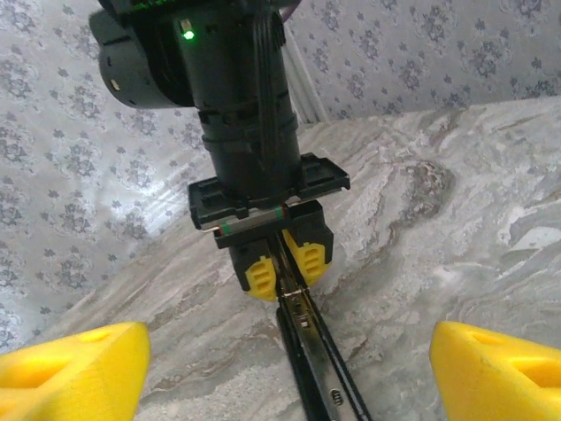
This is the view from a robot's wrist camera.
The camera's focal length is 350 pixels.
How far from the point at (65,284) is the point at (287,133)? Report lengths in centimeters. 48.8 cm
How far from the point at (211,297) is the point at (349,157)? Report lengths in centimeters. 27.1 cm
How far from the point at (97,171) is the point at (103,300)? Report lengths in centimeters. 19.7 cm
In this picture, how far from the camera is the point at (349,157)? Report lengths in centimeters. 49.5 cm
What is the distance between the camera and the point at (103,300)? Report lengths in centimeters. 48.6 cm
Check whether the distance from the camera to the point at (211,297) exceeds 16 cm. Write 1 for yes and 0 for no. 1
